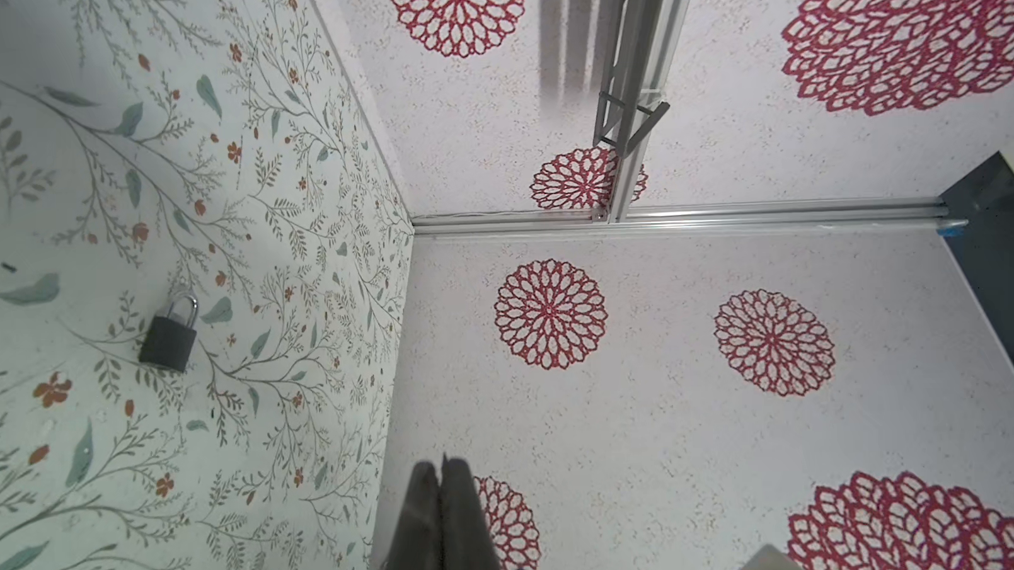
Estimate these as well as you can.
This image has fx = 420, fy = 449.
Prompt: Please tell me how long the dark padlock is. (in mm) Return JSON.
Response: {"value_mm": 52}

